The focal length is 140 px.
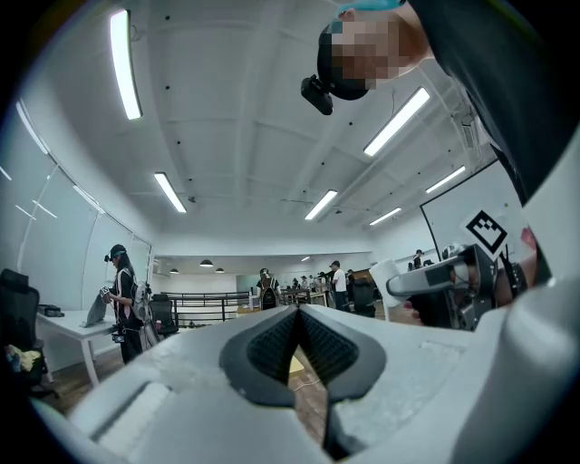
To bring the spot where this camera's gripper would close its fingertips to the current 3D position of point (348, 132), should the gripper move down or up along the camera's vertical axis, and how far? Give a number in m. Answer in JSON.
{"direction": "up", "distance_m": 1.933}

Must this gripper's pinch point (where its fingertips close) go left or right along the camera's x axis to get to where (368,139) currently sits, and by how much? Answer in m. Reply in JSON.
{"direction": "right", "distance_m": 1.426}

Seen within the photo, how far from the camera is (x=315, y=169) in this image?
9.364 ft

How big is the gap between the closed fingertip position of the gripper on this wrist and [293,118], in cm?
261.6

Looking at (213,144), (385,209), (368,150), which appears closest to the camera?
(368,150)

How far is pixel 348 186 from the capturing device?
3466mm

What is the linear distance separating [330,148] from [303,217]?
8.890 feet

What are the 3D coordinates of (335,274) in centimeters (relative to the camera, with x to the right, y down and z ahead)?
(114.8, 105.8, 360.5)

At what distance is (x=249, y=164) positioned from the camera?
8.810ft

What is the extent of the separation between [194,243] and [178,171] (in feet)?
6.210

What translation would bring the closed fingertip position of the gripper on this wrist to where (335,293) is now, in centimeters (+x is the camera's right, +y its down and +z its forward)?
(111.0, 148.7, 331.9)

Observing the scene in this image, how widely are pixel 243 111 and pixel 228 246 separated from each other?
3.134m

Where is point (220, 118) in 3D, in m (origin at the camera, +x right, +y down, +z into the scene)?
(-1.173, -1.886, 1.640)

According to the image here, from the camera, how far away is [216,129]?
1.794 metres

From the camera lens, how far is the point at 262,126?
76.14 inches

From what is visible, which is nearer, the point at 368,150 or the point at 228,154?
the point at 368,150

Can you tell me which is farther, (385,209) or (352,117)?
(385,209)

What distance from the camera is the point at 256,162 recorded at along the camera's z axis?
8.739 feet

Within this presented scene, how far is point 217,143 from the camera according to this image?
6.760 feet

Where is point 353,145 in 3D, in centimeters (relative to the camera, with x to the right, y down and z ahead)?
(118.7, -179.3, 230.2)

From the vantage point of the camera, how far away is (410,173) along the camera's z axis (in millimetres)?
2747

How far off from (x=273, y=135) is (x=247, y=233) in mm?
2689

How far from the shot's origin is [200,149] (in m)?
2.063

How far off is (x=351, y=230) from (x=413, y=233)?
7.683ft

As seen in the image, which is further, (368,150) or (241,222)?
(241,222)

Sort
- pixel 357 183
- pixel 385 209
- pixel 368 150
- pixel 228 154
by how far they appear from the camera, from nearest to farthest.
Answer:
pixel 368 150 < pixel 228 154 < pixel 357 183 < pixel 385 209

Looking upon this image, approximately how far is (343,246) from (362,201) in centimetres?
176.0
